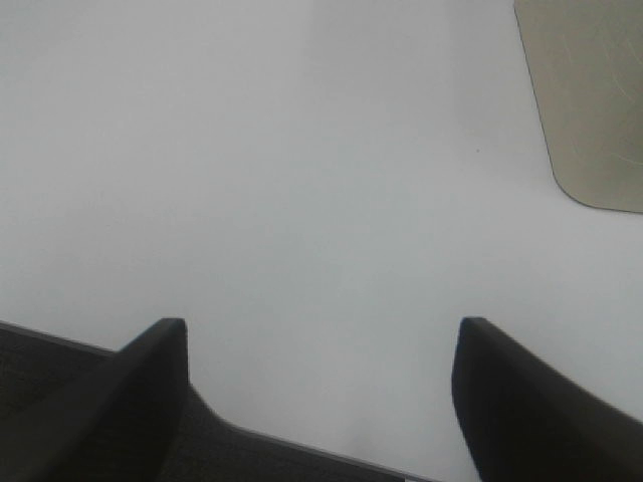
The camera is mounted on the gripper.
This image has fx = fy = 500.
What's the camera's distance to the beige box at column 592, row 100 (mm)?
Roughly 390mm from the viewpoint.
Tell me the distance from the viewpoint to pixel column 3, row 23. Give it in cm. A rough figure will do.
About 49cm.
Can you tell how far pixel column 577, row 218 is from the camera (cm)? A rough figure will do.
Depth: 41cm.
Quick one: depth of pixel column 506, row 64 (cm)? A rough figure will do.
It's roughly 51cm from the lens.
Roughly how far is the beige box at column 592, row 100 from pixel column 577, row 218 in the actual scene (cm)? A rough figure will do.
Straight line: 9cm.
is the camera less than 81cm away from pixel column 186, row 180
yes
